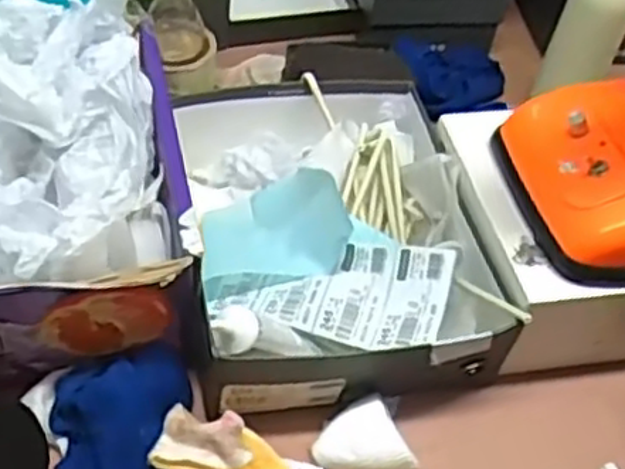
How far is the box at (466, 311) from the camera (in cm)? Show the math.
Edges: (190, 325), (524, 325)
True span ≈ 30.5 cm
Span in pixels = 524 − 190 = 334 px
Focal length ≈ 880 px
Depth = focal length × true span / span in pixels = 880 × 30.5 / 334 = 80.4 cm
